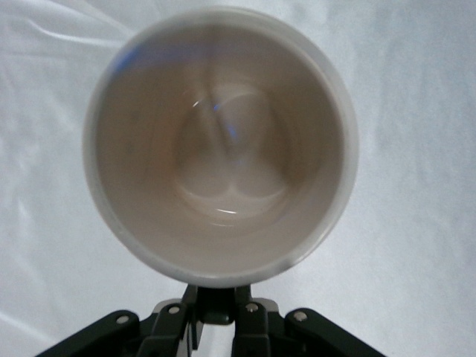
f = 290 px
How wide should I open the fingers to get around the white mug at (220, 129)?
A) 2.1 in B) 4.1 in
Answer: B
